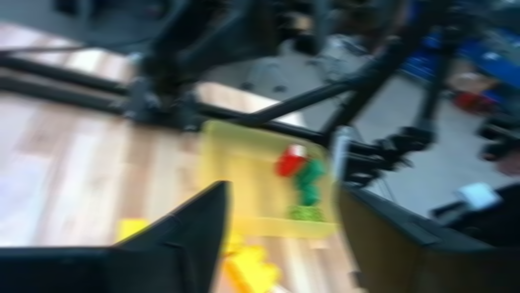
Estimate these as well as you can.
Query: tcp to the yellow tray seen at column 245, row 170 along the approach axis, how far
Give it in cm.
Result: Roughly 37.2 cm.
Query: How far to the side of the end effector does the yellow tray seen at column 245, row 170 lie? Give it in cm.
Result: 4.4 cm to the left.
